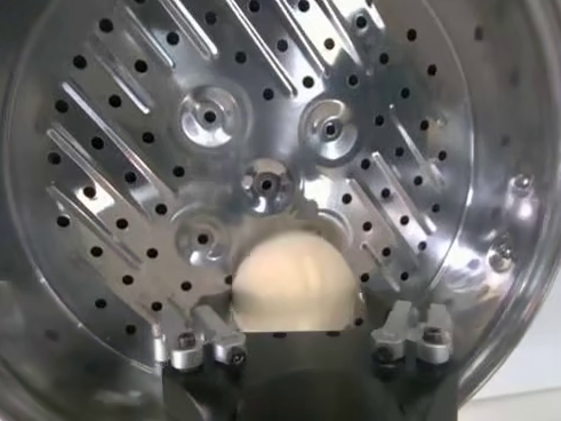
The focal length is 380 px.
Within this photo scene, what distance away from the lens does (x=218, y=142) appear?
0.716ft

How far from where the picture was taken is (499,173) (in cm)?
22.2

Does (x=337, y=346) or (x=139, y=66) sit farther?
(x=139, y=66)

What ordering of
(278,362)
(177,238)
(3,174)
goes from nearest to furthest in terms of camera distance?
(278,362)
(3,174)
(177,238)

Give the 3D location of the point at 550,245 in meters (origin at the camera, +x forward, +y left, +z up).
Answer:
(0.189, -0.140, -0.018)

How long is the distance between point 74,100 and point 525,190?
25.1 cm

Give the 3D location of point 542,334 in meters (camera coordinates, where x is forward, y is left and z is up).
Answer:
(0.494, -0.356, -0.168)

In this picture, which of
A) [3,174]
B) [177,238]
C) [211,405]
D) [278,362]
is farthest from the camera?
[177,238]

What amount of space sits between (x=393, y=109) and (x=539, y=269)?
4.78 inches

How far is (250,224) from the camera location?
0.232 m

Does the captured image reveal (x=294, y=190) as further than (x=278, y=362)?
Yes

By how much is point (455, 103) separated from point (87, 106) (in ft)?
0.708

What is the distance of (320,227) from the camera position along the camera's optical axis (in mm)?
241

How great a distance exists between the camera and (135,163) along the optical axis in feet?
0.698

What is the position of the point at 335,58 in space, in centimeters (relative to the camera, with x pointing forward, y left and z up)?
(21.8, -3.2, 8.9)

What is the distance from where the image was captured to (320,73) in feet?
0.719

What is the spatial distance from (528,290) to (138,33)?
0.806 ft

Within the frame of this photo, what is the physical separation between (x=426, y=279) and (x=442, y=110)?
4.44 inches

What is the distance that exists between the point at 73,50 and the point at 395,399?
216 millimetres

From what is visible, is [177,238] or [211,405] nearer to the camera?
[211,405]

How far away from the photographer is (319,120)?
226mm

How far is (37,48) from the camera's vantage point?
186 mm

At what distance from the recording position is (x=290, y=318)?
220 mm
